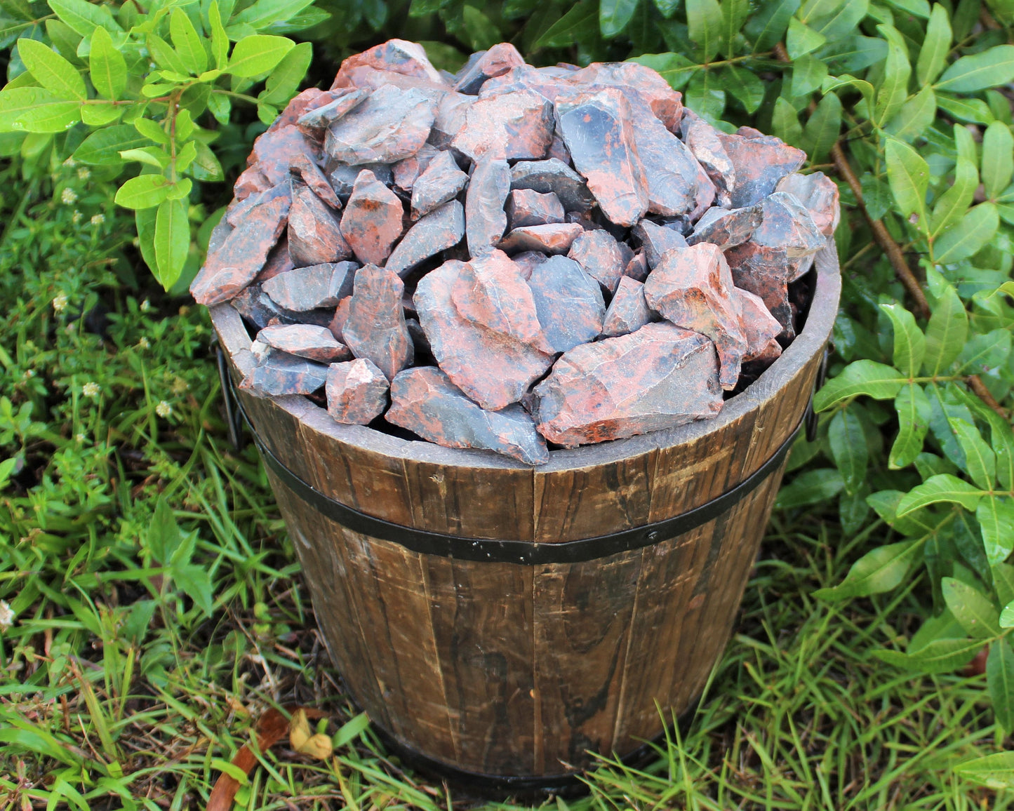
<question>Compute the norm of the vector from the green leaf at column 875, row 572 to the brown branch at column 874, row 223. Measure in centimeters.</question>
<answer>18.0</answer>
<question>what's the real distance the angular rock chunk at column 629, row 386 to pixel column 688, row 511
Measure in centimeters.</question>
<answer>6.4</answer>
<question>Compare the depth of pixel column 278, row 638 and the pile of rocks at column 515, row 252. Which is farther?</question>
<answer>pixel column 278, row 638</answer>
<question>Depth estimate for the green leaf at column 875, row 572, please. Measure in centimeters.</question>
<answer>59.2</answer>
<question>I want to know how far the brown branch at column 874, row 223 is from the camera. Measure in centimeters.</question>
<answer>62.3</answer>
